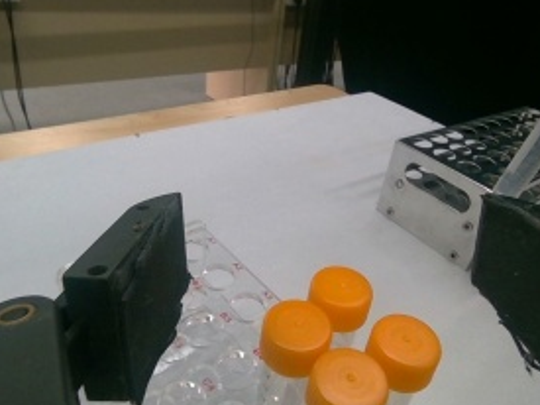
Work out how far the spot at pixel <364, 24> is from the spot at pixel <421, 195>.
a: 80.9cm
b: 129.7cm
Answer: b
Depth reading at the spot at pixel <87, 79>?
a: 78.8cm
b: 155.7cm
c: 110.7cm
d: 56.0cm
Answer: b
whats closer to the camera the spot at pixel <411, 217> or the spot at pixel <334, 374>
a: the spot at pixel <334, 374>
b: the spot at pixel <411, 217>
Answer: a
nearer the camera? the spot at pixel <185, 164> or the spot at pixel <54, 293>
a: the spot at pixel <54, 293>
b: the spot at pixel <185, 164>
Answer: a
